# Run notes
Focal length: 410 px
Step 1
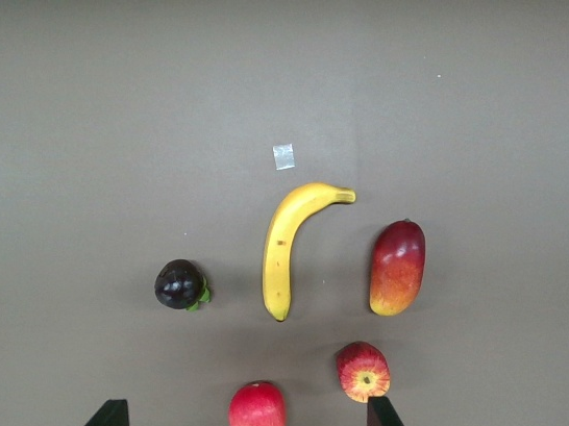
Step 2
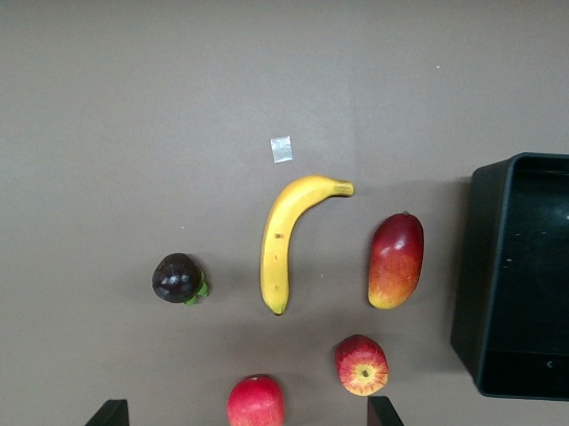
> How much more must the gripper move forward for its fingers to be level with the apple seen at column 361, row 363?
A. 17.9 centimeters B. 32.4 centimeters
B. 32.4 centimeters
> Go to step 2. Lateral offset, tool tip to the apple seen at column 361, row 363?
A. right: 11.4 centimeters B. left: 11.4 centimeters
A. right: 11.4 centimeters
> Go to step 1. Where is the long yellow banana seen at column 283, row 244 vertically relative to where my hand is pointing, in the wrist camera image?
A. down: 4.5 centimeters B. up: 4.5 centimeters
B. up: 4.5 centimeters
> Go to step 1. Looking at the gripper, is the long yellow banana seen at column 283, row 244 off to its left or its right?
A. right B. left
A. right
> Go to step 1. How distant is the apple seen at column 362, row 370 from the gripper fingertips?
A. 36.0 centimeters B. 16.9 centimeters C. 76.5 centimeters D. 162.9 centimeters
A. 36.0 centimeters
